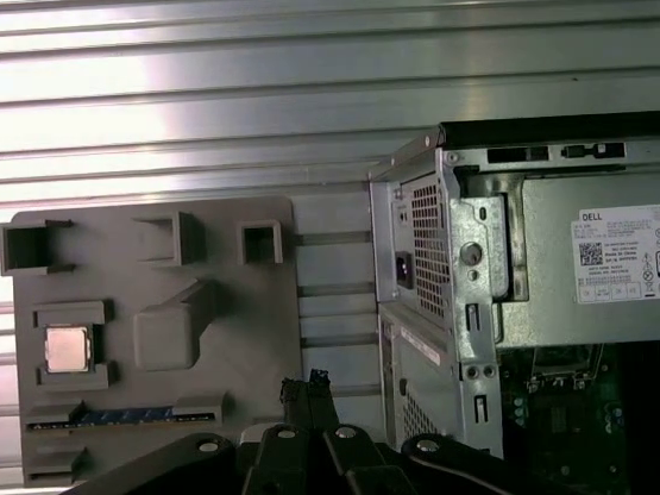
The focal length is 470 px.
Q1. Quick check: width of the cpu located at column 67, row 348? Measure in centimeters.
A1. roughly 3.3cm

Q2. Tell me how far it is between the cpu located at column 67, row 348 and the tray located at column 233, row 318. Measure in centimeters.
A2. 12.5cm

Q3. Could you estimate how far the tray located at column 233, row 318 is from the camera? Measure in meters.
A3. Around 0.363m.

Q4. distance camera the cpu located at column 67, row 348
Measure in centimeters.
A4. About 34.8cm.

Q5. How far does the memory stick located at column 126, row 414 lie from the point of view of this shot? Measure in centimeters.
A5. Its depth is about 34.8cm.

